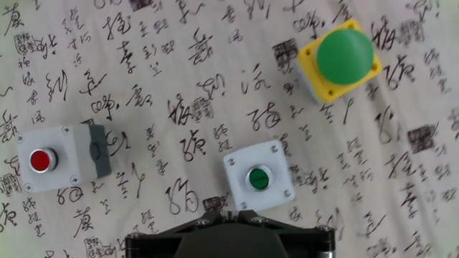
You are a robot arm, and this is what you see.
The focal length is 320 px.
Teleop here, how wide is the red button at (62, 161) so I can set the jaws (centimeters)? 7.1 cm
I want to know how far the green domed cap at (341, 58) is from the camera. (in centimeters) 34.9 cm
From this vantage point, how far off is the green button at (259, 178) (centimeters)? 36.5 cm
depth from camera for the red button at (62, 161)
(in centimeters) 38.3 cm
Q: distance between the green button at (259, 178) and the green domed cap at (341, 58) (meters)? 0.158 m
